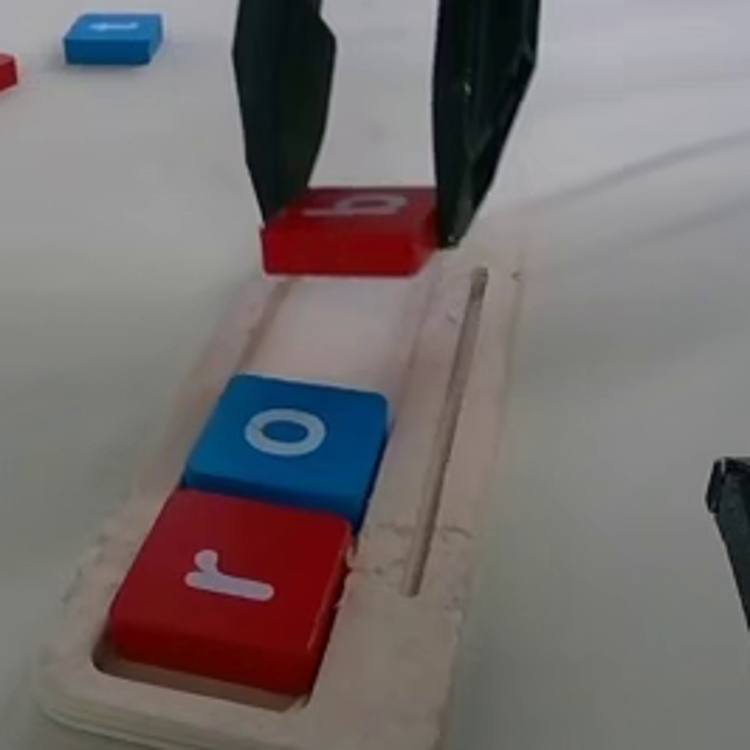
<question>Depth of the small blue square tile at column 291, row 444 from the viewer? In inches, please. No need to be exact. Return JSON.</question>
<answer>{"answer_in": 7}</answer>
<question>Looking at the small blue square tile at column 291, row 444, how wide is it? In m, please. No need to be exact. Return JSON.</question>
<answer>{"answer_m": 0.03}</answer>
